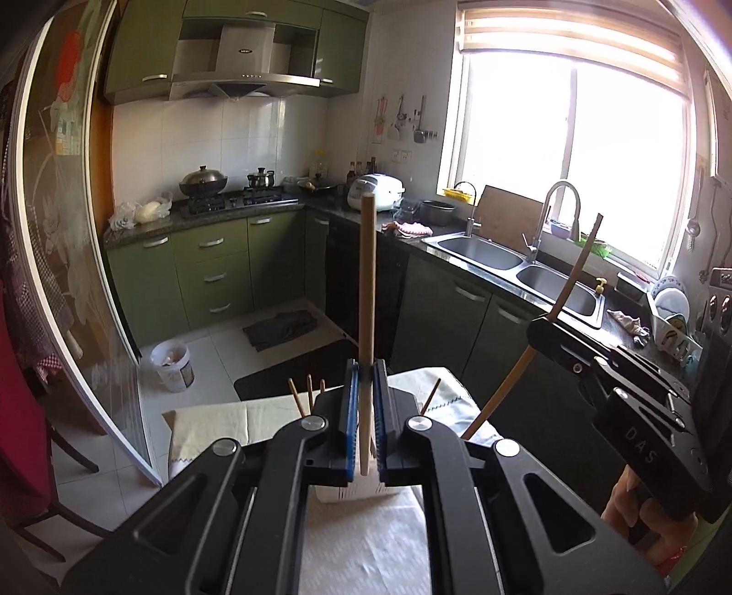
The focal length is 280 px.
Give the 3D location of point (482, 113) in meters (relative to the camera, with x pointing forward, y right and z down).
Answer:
(1.304, 0.712, -1.113)

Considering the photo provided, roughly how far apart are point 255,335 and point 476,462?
6.064ft

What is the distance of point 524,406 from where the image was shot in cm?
88.1

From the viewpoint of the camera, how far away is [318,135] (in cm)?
206.7

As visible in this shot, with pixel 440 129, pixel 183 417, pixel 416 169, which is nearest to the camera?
pixel 183 417

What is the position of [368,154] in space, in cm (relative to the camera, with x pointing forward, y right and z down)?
(188.6, 3.8, -107.0)

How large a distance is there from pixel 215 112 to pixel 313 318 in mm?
1685

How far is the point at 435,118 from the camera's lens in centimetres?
142.9

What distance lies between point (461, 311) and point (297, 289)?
1.298m

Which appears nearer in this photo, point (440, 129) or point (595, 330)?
point (595, 330)

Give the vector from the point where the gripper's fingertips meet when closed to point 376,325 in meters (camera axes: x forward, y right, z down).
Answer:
(1.363, 0.069, 0.098)

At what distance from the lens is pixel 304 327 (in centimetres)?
188.3

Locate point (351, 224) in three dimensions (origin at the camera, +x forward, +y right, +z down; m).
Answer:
(1.412, -0.063, -0.385)

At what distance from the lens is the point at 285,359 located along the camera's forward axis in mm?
1613

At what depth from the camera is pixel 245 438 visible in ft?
1.390

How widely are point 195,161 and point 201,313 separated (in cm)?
106.7

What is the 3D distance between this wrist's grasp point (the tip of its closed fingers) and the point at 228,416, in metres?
0.454

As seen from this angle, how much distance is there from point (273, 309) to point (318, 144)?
1416 mm

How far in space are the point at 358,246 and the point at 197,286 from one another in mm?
997

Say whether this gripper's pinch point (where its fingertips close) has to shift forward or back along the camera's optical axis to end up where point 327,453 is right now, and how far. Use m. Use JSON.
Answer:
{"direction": "back", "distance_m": 0.058}

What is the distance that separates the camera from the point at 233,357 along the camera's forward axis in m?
1.568

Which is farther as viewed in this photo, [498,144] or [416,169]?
[416,169]

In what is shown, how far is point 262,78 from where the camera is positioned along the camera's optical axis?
1191mm

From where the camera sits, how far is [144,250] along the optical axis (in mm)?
1164

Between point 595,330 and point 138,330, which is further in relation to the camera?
point 138,330

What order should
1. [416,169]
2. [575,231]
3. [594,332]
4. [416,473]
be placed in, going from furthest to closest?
1. [416,169]
2. [575,231]
3. [594,332]
4. [416,473]

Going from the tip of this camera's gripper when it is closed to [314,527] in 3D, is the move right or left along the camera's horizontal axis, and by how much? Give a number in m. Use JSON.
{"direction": "left", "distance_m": 0.072}
